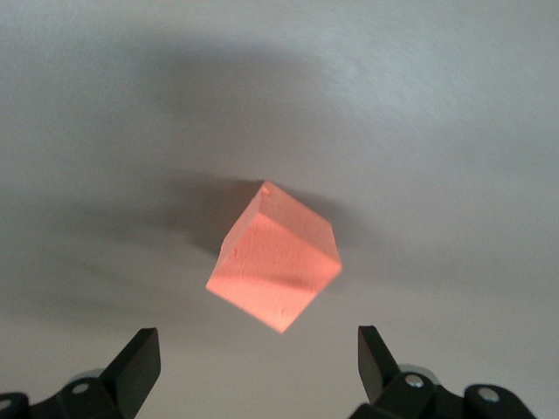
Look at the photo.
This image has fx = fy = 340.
Which is the more faraway one, the spot at pixel (482,218) or the spot at pixel (319,395)?
a) the spot at pixel (319,395) b) the spot at pixel (482,218)
-> a
Check whether the distance from the camera to the spot at pixel (189,137) is below 30 cm.
a) Yes b) No
-> a
Estimate the distance from the camera to the spot at pixel (359,254).
a) 26.3 cm b) 41.0 cm
-> a
If you measured straight from the spot at pixel (189,137) to the spot at pixel (319,395) with a ruler, what would you get?
a) 14.4 cm b) 25.9 cm
-> b
How far back from the lens is the spot at pixel (262,137)?
a) 35.7 cm b) 23.3 cm
-> b
How far from the camera would you say the spot at pixel (172,65) is?
a) 12.9 cm b) 21.7 cm c) 7.7 cm
-> b
Say the depth of the spot at pixel (128,123).
a) 23.1 cm b) 12.4 cm c) 6.6 cm d) 43.2 cm
-> a
